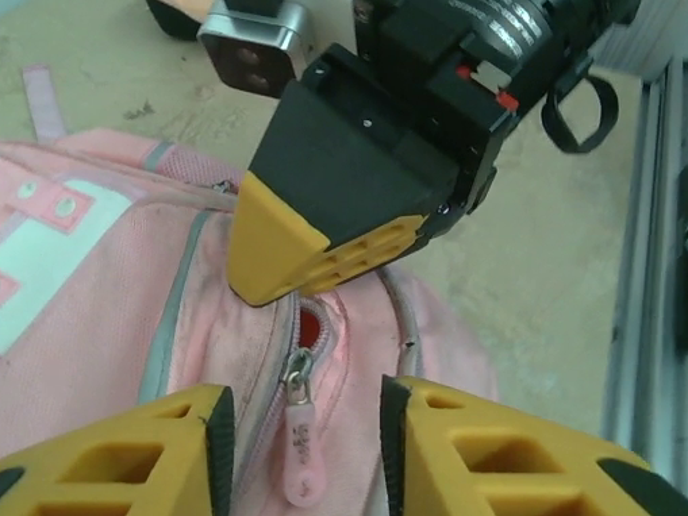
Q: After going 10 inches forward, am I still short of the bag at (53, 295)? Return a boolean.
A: false
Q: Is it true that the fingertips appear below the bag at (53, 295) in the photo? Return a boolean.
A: true
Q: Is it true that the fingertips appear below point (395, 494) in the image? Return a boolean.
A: false
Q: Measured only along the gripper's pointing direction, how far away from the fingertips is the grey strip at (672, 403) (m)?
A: 0.174 meters
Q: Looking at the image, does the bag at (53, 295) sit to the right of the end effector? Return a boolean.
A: false
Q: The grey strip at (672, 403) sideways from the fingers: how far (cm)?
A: right: 23.3 centimeters
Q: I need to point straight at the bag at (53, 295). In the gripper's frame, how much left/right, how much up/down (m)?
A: left: 0.125 meters, down: 0.082 meters
